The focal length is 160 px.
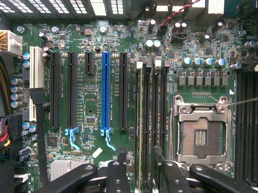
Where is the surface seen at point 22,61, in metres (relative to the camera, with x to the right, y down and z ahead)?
(-0.130, -0.045, 0.193)

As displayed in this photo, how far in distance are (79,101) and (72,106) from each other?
0.012 meters

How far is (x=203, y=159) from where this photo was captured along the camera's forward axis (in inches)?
7.57

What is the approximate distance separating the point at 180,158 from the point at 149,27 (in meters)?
0.162

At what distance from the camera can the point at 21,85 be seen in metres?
0.193

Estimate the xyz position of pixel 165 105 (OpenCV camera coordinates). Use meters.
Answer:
(0.045, 0.009, 0.192)

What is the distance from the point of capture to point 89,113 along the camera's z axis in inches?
7.67

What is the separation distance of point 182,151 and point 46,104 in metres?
0.171

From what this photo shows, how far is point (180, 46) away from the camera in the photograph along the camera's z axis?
19.4 cm

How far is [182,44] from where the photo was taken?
0.194 m

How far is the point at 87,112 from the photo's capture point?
0.195 meters

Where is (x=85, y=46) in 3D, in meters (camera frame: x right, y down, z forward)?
(-0.053, -0.063, 0.193)

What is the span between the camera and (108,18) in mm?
191

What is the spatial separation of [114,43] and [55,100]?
0.098 metres

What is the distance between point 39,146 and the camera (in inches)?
7.29

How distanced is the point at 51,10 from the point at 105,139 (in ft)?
0.514

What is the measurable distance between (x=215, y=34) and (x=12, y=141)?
0.269m

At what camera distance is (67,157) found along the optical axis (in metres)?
0.195
